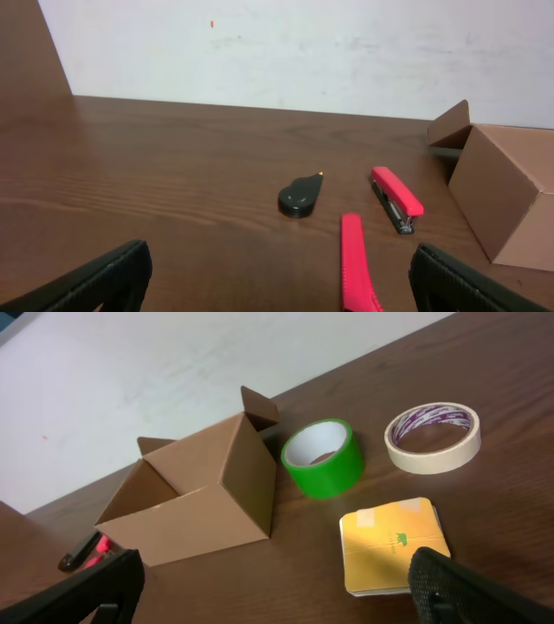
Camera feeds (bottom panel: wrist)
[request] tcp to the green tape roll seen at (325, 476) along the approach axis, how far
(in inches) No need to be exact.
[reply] roughly 8 inches
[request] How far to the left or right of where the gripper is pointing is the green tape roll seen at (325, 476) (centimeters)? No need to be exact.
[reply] right: 5 centimeters
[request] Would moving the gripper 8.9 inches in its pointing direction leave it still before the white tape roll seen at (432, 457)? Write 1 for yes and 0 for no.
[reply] 0
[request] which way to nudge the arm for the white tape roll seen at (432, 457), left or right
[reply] right
